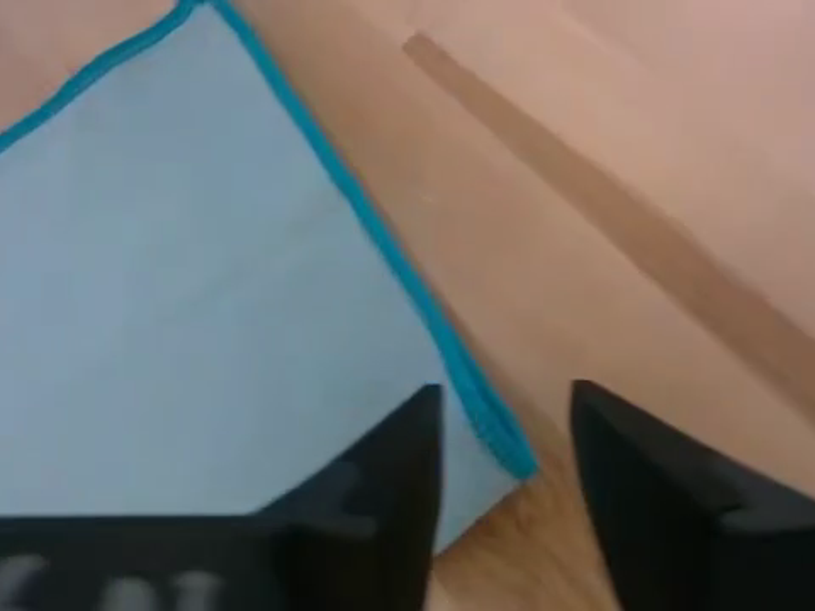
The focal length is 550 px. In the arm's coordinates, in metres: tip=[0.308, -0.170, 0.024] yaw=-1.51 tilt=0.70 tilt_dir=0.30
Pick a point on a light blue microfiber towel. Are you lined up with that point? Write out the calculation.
Light blue microfiber towel: at (174, 319)
Spot straight below the gripper: (518, 425)
Offset right in the picture ≈ -0.102 m
Offset up in the picture ≈ 0.034 m
Picture right, in the arm's axes = (cos(yaw), sin(yaw)) = (cos(-1.51), sin(-1.51)) = (0.061, -0.998)
Picture up, in the arm's axes = (-sin(yaw), cos(yaw)) = (0.998, 0.061)
Move = offset right * picture right + offset up * picture up = -0.102 * (0.061, -0.998) + 0.034 * (0.998, 0.061) = (0.028, 0.104) m
New position = tip + move = (0.308, -0.170) + (0.028, 0.104) = (0.336, -0.066) m
Distance to move = sqrt(0.028^2 + 0.104^2) = 0.108 m
Lined up (within 0.02 m)? 0.108 >= 0.02, so no
